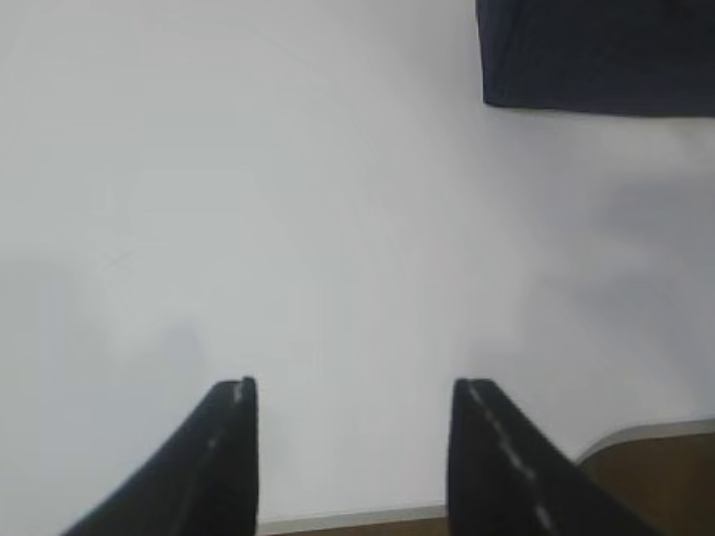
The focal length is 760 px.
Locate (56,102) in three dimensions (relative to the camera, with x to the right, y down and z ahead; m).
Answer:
(-0.177, -0.098, 0.446)

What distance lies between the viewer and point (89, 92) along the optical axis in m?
0.453

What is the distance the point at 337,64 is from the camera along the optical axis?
1.557ft

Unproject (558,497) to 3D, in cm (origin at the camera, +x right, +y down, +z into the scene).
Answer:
(2.2, 2.5, 8.5)

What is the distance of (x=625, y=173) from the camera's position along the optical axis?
1.399 feet

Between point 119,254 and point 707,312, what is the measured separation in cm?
29.1

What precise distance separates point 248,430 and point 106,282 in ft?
0.955

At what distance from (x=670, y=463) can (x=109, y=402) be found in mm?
240

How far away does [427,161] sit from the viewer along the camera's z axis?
428 mm

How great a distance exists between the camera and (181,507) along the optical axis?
0.081m

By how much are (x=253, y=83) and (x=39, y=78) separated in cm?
12.9

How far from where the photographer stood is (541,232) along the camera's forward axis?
0.401 metres

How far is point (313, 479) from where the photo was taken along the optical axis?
0.319 m

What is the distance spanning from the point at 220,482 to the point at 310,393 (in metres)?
0.257

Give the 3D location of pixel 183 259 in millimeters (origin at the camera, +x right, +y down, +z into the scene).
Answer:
(-88, -4, 384)

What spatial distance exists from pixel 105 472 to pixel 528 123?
0.295 m

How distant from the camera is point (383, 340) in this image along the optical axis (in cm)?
36.1

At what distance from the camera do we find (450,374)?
13.83 inches
